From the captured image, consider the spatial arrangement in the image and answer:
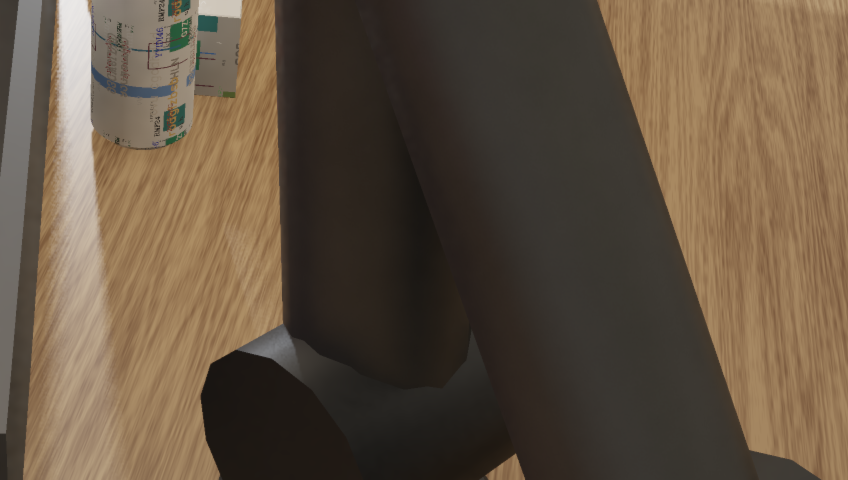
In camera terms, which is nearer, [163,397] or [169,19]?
[163,397]

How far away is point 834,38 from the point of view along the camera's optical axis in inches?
49.57

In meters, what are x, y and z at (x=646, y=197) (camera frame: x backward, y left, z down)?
(-0.553, -0.077, -0.015)

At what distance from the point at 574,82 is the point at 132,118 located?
1.687 ft

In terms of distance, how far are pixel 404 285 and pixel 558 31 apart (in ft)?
0.464

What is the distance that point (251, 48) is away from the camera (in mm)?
1132

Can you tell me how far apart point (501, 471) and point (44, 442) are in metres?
0.237

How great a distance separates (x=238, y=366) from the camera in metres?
0.674

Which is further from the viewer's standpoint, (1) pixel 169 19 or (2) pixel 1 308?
(1) pixel 169 19

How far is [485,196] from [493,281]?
31mm

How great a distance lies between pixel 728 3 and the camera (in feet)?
4.204

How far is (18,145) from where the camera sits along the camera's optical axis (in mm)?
804

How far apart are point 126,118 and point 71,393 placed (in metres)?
0.222

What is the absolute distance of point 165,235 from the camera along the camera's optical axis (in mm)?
954

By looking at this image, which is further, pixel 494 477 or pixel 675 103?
pixel 675 103

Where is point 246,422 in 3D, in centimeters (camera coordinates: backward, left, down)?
(-68.7, 7.7, 7.9)

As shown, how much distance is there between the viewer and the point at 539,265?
0.541 metres

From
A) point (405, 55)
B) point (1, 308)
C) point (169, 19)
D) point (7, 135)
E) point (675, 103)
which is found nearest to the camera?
point (405, 55)

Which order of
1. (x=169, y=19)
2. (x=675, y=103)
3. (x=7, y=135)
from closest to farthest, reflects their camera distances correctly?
(x=7, y=135), (x=169, y=19), (x=675, y=103)

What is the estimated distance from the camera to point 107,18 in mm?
959

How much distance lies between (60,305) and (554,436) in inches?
16.58

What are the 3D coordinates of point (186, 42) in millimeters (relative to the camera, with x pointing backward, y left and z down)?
(-980, 146, -122)

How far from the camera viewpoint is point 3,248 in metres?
0.740
